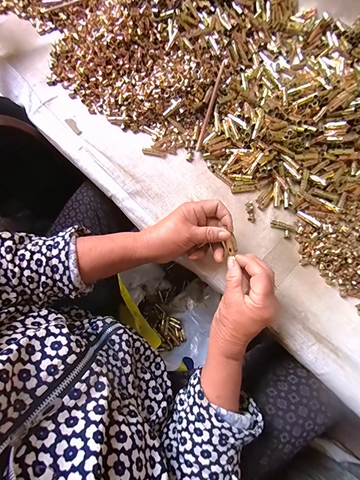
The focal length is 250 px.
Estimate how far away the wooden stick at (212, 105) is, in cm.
44.8
